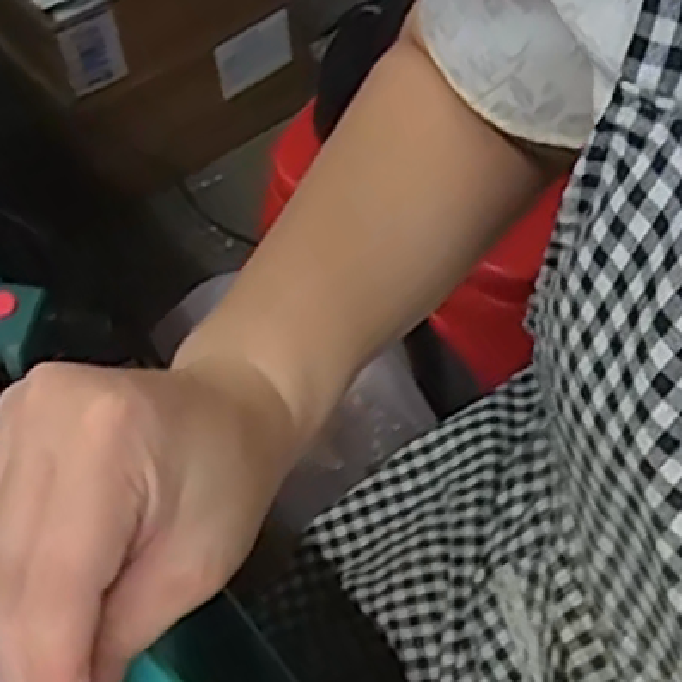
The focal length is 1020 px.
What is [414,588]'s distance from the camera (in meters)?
0.505

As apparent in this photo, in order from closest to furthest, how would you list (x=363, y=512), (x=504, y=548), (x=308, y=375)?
(x=308, y=375) → (x=504, y=548) → (x=363, y=512)

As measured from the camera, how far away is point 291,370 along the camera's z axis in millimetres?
328

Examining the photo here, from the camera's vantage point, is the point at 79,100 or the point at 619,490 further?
the point at 79,100

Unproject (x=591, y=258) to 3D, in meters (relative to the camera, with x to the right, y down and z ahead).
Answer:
(0.067, -0.022, 0.276)

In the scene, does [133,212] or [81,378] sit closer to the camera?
[81,378]

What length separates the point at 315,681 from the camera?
49.9 centimetres

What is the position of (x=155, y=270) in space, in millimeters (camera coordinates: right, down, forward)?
(-262, -100, 1425)

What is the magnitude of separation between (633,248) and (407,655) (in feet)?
0.940

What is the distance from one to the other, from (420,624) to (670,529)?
9.82 inches

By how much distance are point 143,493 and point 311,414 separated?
0.263 feet

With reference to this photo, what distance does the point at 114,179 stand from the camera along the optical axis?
131.9 centimetres

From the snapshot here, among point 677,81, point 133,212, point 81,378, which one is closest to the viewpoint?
point 677,81

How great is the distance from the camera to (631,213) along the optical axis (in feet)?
0.849

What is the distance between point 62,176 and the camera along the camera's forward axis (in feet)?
4.122

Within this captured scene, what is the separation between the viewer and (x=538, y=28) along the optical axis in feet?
1.088

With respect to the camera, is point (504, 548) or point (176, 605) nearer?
point (176, 605)

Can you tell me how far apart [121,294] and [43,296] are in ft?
3.287

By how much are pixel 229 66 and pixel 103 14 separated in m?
0.210

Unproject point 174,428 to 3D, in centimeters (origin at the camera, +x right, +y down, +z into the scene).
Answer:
(-4.5, 2.3, 27.2)

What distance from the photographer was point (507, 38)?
34.5 centimetres

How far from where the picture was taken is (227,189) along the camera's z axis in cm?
145.4

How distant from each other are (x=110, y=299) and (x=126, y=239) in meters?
0.090
